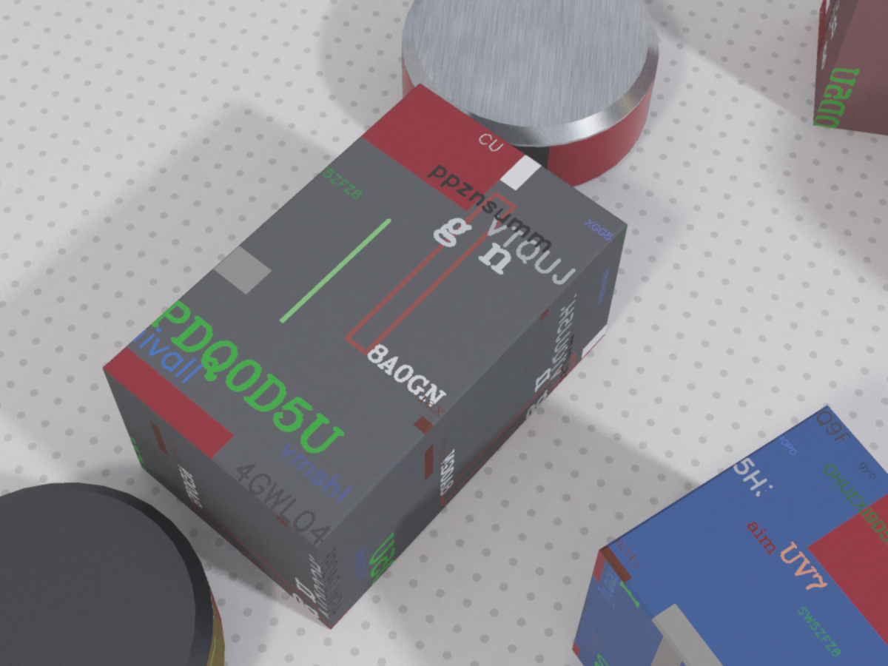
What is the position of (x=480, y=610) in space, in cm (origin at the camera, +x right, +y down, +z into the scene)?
(1.0, 7.9, 42.2)

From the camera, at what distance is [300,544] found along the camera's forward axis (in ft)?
1.224

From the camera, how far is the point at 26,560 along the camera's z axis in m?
0.391

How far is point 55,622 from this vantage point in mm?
383

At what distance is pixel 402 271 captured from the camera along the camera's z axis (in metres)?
0.404

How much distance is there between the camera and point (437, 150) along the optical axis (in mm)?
424

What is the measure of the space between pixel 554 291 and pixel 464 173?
1.81 inches

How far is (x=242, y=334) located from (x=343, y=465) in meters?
0.047

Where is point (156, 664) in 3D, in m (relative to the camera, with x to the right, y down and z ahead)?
(-0.073, 0.085, 0.377)

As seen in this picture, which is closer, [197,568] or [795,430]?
[795,430]

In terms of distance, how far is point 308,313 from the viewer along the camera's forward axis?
0.397m

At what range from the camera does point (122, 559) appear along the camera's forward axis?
39.1 centimetres

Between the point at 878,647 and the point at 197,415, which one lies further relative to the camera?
the point at 197,415

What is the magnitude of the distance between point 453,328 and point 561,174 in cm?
10.7

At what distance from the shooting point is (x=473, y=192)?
41.7cm

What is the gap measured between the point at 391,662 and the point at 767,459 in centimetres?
12.4

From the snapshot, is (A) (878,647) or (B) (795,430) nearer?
(A) (878,647)
